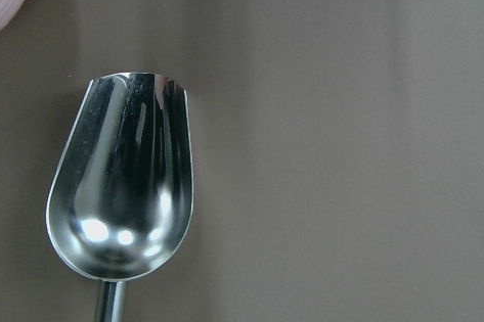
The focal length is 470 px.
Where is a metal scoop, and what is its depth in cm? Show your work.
Position in the image: (121, 194)
Edge pixels: (48, 198), (181, 240)
Size in pixels = √((181 − 48)² + (240 − 198)²) = 139 px
Physical size ≈ 9.4 cm
Distance from the camera = focal length × physical size ÷ size in pixels = 470 × 9.4 ÷ 139 = 31.8 cm
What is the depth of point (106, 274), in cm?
31.5
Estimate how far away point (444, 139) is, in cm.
36.6
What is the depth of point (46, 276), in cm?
35.9
